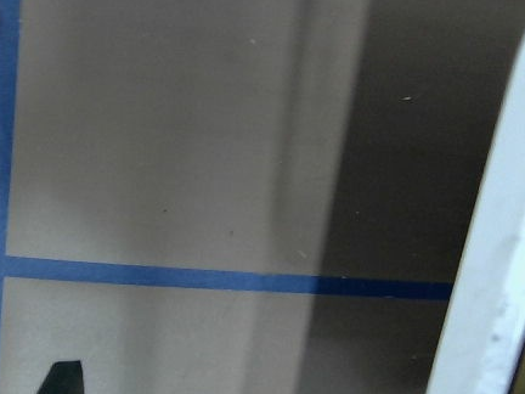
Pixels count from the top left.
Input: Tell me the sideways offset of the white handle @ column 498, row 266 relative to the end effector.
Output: right by 4.9 cm
